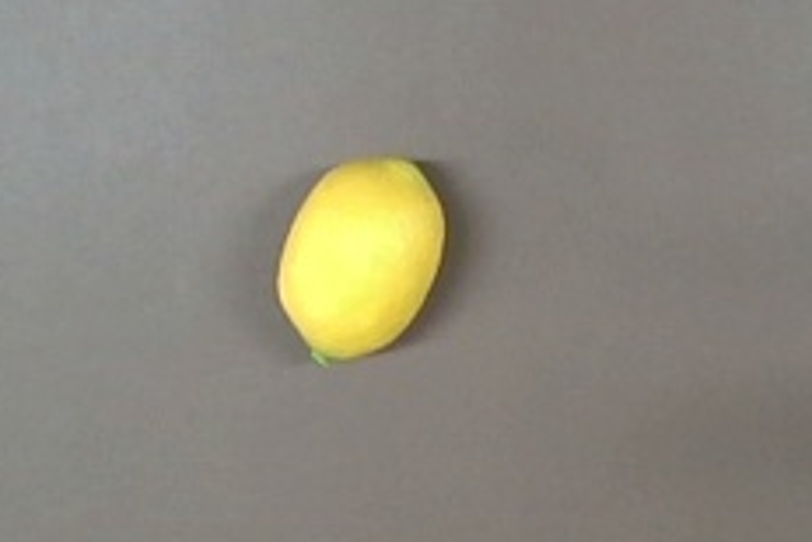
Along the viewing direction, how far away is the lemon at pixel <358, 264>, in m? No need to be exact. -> From the viewpoint of this photo, the lemon at pixel <358, 264> is 0.54 meters away.
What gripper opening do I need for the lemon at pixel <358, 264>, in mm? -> From the image, the width of the lemon at pixel <358, 264> is estimated at 61 millimeters.
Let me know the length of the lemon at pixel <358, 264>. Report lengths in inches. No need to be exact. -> A ruler laid along the lemon at pixel <358, 264> would read about 3 inches.
